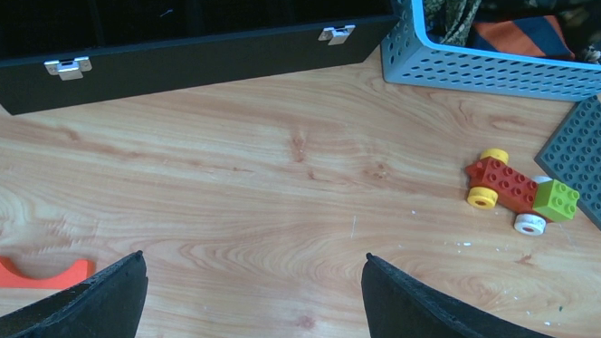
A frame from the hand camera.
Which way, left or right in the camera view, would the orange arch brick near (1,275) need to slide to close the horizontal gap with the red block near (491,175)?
right
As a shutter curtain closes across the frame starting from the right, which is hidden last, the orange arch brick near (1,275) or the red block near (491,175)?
the orange arch brick
